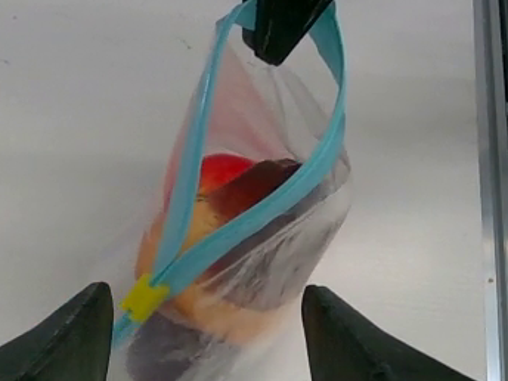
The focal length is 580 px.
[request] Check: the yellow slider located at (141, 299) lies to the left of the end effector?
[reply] yes
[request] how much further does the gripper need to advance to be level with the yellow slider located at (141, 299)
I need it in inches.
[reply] 0.8 in
